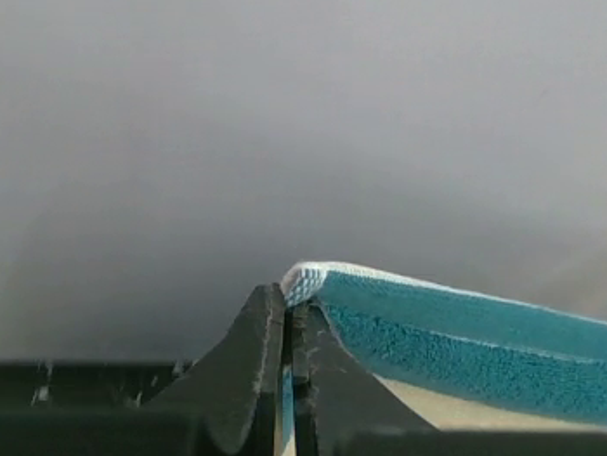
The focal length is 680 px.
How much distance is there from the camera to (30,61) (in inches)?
8.44

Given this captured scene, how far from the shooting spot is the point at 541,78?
0.276 meters

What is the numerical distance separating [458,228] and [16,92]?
0.793ft

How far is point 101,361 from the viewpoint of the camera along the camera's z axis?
0.432 m

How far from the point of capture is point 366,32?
0.767 feet

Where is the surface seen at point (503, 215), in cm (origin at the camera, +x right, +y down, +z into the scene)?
(11.1, -0.7, 37.5)

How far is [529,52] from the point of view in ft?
0.855

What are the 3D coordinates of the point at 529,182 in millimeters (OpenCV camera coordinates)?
(117, -23, 349)

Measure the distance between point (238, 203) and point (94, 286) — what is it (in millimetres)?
99

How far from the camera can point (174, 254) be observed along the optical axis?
338 millimetres

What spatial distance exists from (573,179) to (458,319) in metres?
0.205

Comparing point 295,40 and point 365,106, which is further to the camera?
point 365,106

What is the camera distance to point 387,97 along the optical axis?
26.7cm

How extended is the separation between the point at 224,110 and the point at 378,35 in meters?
0.063

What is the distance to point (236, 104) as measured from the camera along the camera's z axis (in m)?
0.252

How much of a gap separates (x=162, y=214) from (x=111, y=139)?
0.189 ft

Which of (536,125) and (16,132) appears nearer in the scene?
(16,132)

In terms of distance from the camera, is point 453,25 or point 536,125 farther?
point 536,125

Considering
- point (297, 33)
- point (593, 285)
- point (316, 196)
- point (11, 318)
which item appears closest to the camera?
point (297, 33)

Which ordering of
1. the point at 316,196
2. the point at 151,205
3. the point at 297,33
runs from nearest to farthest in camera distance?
the point at 297,33 → the point at 151,205 → the point at 316,196

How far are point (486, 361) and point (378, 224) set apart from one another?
0.160 meters

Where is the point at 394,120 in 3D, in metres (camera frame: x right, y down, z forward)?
(0.038, -0.044, 0.280)

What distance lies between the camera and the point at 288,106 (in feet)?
0.849
